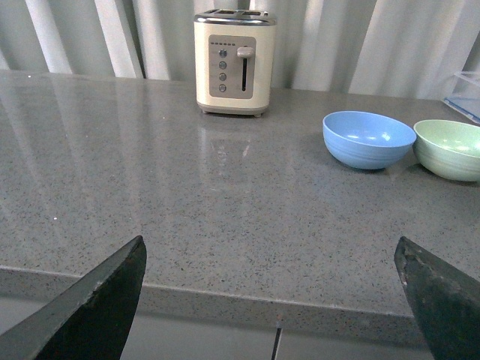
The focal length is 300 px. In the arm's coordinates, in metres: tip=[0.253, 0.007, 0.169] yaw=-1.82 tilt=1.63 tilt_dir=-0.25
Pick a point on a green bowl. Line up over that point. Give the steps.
Green bowl: at (451, 163)
Where the gripper would land: below the image
Offset right in the image ≈ 0.277 m
Offset up in the image ≈ 0.283 m
Image right, in the arm's axes = (cos(yaw), sin(yaw)) = (cos(-1.82), sin(-1.82)) = (-0.247, -0.969)
Image up, in the arm's axes = (-sin(yaw), cos(yaw)) = (0.969, -0.247)
Move = offset right * image right + offset up * image up = 0.277 * (-0.247, -0.969) + 0.283 * (0.969, -0.247) = (0.206, -0.338) m
Goal = tip + move = (0.253, 0.007) + (0.206, -0.338) = (0.459, -0.331) m
Distance to move = sqrt(0.206^2 + (-0.338)^2) = 0.396 m
Lined up before the move (within 0.02 m)? 0.396 >= 0.02, so no
